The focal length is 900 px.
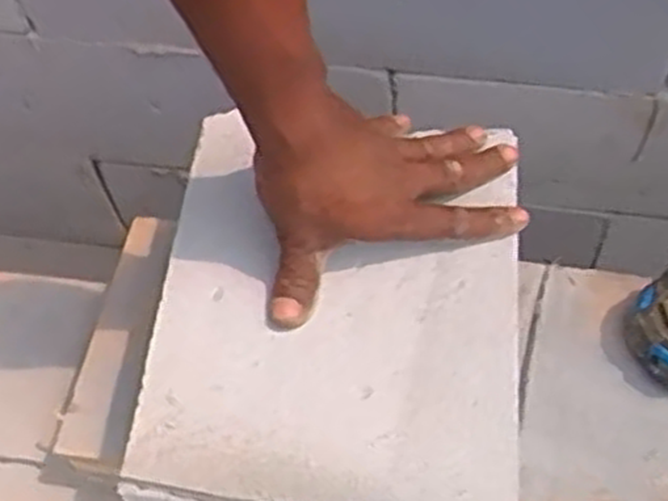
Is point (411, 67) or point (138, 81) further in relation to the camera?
point (138, 81)

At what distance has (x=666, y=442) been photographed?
55.0 cm

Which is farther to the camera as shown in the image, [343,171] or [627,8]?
[627,8]

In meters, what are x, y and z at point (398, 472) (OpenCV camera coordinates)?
(0.032, 0.111, 0.450)

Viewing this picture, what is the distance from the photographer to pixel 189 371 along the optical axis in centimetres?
48.8

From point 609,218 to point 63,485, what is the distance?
65.1cm

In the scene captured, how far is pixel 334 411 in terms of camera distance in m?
0.472

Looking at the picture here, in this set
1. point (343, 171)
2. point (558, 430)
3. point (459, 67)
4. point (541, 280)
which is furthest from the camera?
point (459, 67)

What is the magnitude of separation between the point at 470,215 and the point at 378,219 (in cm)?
6.1

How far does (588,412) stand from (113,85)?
627 millimetres

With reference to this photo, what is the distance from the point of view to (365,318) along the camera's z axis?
499 millimetres

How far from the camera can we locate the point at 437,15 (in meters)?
0.789

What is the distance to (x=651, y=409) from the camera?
0.563 meters

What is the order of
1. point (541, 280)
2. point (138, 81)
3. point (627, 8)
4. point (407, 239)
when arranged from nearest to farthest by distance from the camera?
1. point (407, 239)
2. point (541, 280)
3. point (627, 8)
4. point (138, 81)

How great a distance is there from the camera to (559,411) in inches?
22.29

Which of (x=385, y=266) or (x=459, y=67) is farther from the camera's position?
(x=459, y=67)

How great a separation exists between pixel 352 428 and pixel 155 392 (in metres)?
0.107

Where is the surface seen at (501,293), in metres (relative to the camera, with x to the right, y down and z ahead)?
(0.094, 0.024, 0.504)

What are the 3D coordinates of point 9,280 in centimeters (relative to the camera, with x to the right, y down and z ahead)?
(-25.9, 2.4, 73.4)

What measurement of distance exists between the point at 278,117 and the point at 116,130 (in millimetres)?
651

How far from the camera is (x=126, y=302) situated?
25.05 inches

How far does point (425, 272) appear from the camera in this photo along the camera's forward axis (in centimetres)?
51.2

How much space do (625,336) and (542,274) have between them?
2.86 inches
